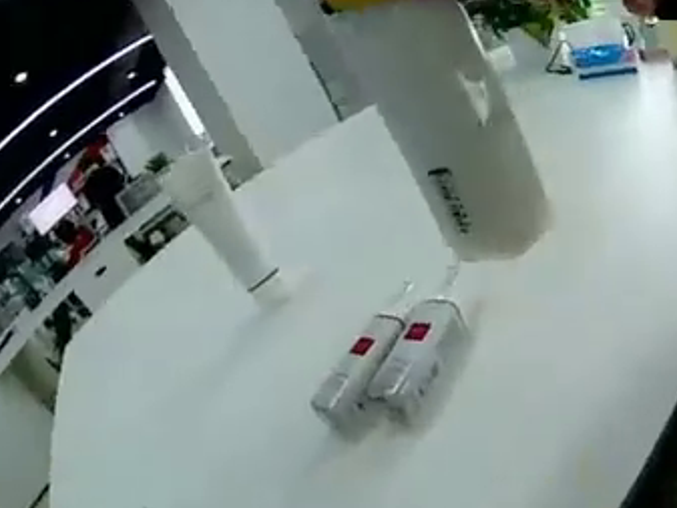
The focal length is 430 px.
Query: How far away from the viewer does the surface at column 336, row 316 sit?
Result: Somewhere near 38 centimeters.
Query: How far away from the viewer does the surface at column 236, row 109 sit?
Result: Somewhere near 267 centimeters.
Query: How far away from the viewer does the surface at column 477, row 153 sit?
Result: Somewhere near 14 centimeters.
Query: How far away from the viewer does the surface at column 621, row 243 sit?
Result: Somewhere near 28 centimeters.
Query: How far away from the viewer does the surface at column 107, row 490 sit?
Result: Somewhere near 34 centimeters.
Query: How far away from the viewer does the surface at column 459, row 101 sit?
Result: Somewhere near 13 centimeters.
